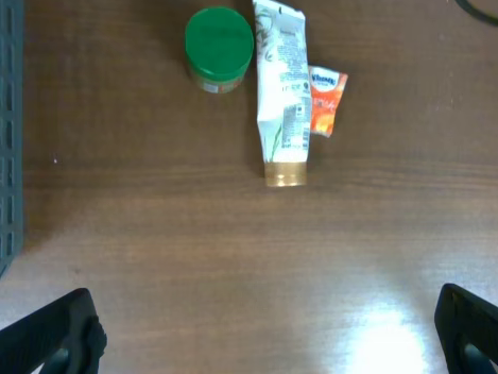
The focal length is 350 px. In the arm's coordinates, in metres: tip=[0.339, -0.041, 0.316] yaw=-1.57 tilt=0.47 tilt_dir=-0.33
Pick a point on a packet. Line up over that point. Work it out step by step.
Packet: pixel (327, 81)
Where the gripper would land: (223, 208)
Offset right in the image ~ 0.119 m
Offset up in the image ~ 0.152 m
Image right, in the arm's axes = (cos(yaw), sin(yaw)) = (cos(-1.57), sin(-1.57)) = (0.001, -1.000)
Image up, in the arm's axes = (-sin(yaw), cos(yaw)) = (1.000, 0.001)
Move = offset right * image right + offset up * image up = 0.119 * (0.001, -1.000) + 0.152 * (1.000, 0.001) = (0.152, -0.119) m
Target = tip + move = (0.339, -0.041) + (0.152, -0.119) = (0.491, -0.160) m
Distance to move = sqrt(0.152**2 + (-0.119)**2) = 0.193 m
Lined up to begin with (within 0.02 m)? 0.193 >= 0.02, so no
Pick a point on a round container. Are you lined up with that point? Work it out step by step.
Round container: pixel (219, 33)
Where the gripper would land: (223, 208)
Offset right in the image ~ -0.009 m
Offset up in the image ~ 0.174 m
Image right, in the arm's axes = (cos(yaw), sin(yaw)) = (cos(-1.57), sin(-1.57)) = (0.001, -1.000)
Image up, in the arm's axes = (-sin(yaw), cos(yaw)) = (1.000, 0.001)
Move = offset right * image right + offset up * image up = -0.009 * (0.001, -1.000) + 0.174 * (1.000, 0.001) = (0.174, 0.009) m
Target = tip + move = (0.339, -0.041) + (0.174, 0.009) = (0.513, -0.032) m
Distance to move = sqrt(0.174**2 + 0.009**2) = 0.174 m
Lined up (within 0.02 m)? 0.174 >= 0.02, so no
